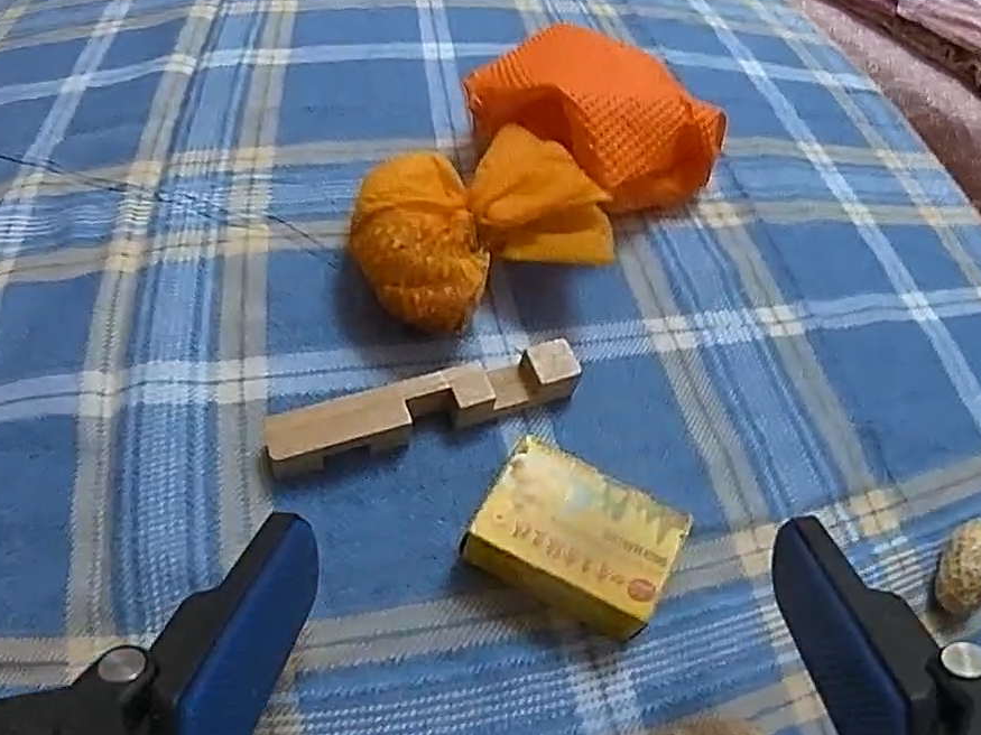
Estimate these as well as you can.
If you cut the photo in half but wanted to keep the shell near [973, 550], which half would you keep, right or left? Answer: Right.
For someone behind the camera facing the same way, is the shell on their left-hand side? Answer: No.
